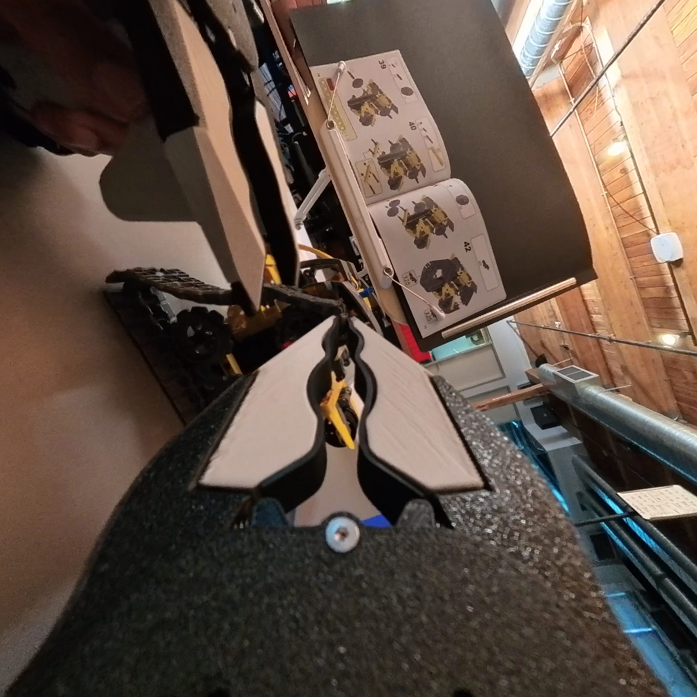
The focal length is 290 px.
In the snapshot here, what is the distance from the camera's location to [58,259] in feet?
0.484

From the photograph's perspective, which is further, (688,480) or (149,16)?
(688,480)

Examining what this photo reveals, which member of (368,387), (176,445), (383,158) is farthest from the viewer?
(383,158)

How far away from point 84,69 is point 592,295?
18.777 feet

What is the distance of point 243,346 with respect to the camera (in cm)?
19.7

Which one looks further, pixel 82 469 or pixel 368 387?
pixel 82 469

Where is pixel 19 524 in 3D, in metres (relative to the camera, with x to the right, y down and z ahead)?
(-0.117, 0.063, 0.104)

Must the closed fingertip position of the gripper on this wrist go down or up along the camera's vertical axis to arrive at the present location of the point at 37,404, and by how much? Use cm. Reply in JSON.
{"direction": "down", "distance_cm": 3.7}

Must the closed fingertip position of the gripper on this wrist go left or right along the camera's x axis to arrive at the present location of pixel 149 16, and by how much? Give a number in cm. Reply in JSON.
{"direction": "left", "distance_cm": 5.7}

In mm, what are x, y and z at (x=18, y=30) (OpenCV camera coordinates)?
(-121, -117, 107)

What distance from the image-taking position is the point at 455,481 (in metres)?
0.065

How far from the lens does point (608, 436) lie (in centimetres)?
475.9

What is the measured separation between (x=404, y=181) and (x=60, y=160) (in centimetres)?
32.9

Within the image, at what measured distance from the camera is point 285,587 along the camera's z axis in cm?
4.5

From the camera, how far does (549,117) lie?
139.99 inches

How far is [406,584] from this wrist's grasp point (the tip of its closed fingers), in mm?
119

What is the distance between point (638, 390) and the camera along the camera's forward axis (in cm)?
386.5

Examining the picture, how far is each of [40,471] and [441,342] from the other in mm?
364

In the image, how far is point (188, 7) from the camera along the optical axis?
10.2cm

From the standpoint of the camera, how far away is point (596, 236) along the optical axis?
362.4cm

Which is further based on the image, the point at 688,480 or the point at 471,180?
the point at 688,480

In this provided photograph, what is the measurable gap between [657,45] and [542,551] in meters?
4.142

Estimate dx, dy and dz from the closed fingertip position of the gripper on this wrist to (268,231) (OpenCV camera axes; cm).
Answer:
(-4.6, -5.3, 1.7)

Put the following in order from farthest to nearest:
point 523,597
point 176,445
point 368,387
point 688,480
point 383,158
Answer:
point 688,480 → point 383,158 → point 368,387 → point 176,445 → point 523,597

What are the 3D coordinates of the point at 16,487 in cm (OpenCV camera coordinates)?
(-12.1, 5.1, 10.6)

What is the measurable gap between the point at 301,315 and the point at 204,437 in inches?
3.94

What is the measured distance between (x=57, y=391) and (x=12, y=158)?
121 mm
